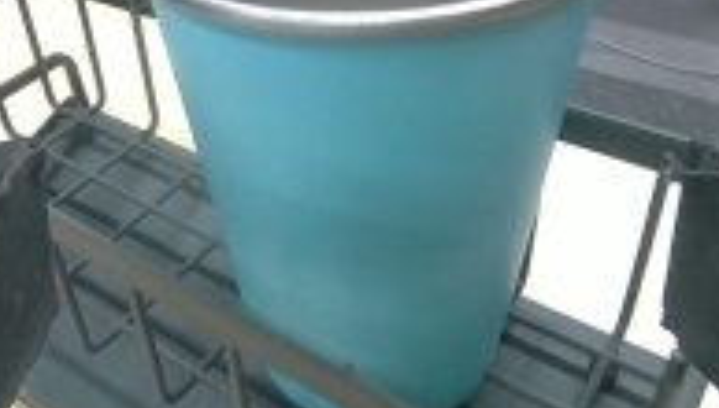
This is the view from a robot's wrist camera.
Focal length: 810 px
Input: Is the spot at (431, 317) out past 8.5 cm from the camera? Answer in JSON.
Output: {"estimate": true}
Input: depth from camera for the spot at (461, 339)
Give it in cm. Answer in JSON.
Output: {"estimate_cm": 17.3}
Input: The spot at (513, 127) — depth? Give it in cm. Answer in JSON.
Output: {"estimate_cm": 13.1}
Input: Estimate the real-world distance between the spot at (231, 224) and the spot at (116, 64). Give it in cm. Answer in JSON.
Output: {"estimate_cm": 26.7}
Input: depth from camera for the spot at (302, 235)
Give it in cm. Answer in JSON.
Output: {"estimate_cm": 14.4}
Input: From the camera's point of view, is the spot at (120, 250) or the spot at (116, 64) farther away? Answer in JSON.
Output: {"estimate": "spot at (116, 64)"}
